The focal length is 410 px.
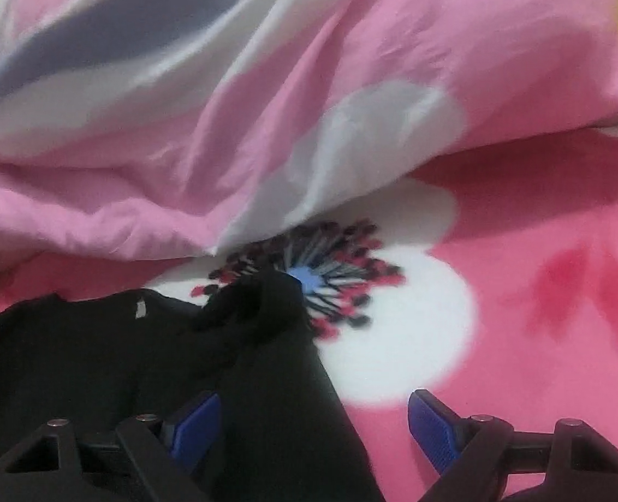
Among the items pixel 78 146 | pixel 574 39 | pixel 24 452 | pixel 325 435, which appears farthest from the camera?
pixel 78 146

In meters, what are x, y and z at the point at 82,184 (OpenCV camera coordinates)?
(-0.165, -0.053, 0.264)

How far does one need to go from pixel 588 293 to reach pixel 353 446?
0.156m

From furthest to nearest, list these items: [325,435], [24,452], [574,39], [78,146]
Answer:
[78,146]
[574,39]
[325,435]
[24,452]

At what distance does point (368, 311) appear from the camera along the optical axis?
0.711ft

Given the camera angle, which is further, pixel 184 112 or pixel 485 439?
pixel 184 112

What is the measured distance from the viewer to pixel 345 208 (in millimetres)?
282

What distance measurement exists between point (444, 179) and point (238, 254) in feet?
0.521

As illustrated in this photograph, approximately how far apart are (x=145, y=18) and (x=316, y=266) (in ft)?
0.602

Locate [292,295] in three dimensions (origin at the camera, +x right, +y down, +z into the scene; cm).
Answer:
(-0.9, 2.3, 20.8)

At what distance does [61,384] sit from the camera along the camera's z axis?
0.625ft

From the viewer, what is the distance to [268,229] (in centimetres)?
24.4

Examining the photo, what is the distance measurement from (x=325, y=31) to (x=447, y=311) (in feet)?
0.518

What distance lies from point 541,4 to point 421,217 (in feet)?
0.526

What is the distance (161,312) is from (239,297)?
0.062 m

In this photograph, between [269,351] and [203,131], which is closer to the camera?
[269,351]

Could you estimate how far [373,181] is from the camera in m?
0.224

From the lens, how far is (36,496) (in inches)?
1.89

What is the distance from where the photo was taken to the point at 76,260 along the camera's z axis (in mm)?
326

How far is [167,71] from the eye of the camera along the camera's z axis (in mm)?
206

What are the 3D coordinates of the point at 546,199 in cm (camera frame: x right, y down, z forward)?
(16.5, -4.1, 25.0)

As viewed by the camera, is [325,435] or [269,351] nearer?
[325,435]

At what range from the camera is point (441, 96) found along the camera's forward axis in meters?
0.191
